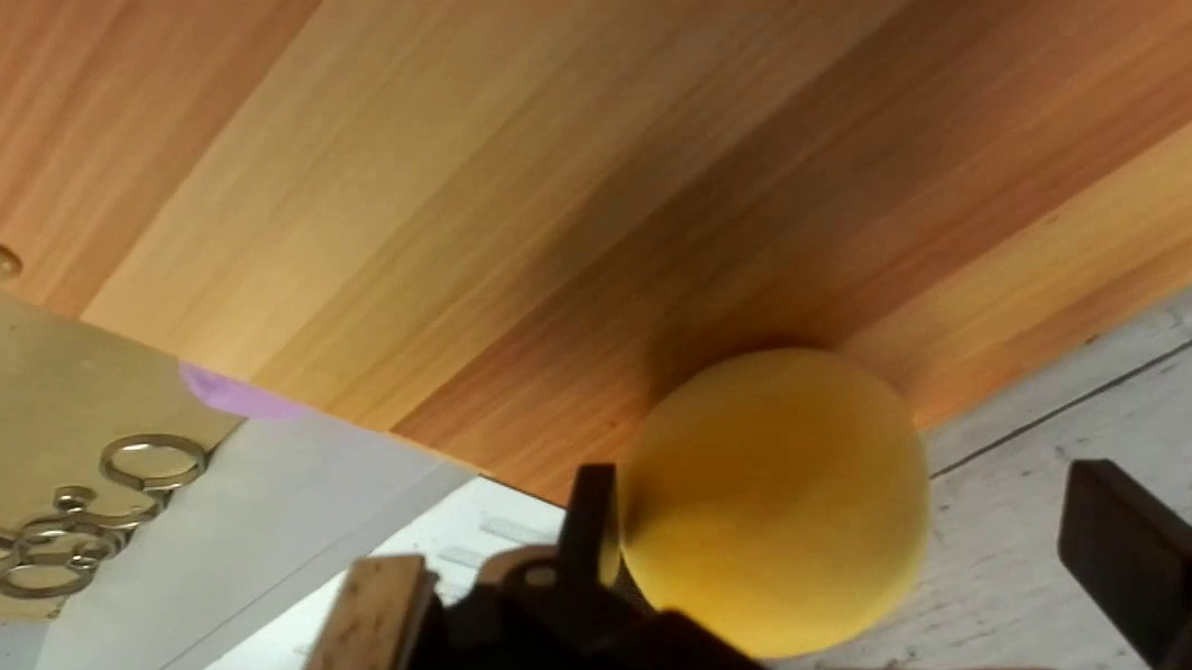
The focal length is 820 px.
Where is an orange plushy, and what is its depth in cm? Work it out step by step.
Pixel: (775, 505)
Endpoints: (756, 352), (790, 656)
Apparent size = √((790 - 756)² + (656 - 352)²) = 306 px
Physical size ≈ 6.0 cm
Depth = focal length · physical size / apparent size = 820 · 6.0 / 306 = 16.1 cm
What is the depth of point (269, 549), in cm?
27.3
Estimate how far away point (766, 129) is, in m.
0.137
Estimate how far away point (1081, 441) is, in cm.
19.6
